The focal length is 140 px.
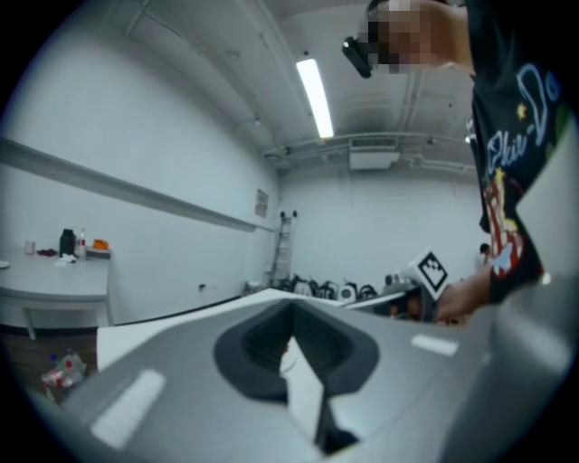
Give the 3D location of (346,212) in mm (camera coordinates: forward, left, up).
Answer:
(2785, -1170, 414)

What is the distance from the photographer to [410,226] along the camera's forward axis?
2.255 meters

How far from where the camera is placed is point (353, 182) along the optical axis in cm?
280.6

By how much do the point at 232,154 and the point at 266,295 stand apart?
7.165ft

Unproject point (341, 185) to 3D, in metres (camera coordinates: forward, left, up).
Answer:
(2.892, -1.133, 1.030)

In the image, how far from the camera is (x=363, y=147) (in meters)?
2.062

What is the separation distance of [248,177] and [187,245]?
1.552 meters

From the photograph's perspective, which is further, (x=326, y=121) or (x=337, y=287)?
(x=337, y=287)

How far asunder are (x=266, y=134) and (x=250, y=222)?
1.642 m

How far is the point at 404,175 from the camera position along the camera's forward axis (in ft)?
7.847

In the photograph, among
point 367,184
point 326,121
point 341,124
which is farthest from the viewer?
point 367,184

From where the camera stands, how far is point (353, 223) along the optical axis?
2695mm

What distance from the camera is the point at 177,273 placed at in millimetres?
1351

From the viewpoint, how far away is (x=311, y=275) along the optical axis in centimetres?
283.9

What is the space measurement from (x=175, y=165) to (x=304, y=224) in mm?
2556

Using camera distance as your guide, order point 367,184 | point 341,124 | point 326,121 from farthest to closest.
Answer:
point 367,184 > point 341,124 > point 326,121

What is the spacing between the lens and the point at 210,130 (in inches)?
59.43

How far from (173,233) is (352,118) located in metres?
3.403

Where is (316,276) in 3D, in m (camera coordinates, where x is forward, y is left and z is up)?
(2.802, -0.531, -0.960)

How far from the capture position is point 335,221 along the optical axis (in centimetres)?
284.3

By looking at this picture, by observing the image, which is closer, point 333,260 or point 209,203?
point 209,203

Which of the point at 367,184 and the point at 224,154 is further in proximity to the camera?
the point at 367,184

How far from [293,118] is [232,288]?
3224mm
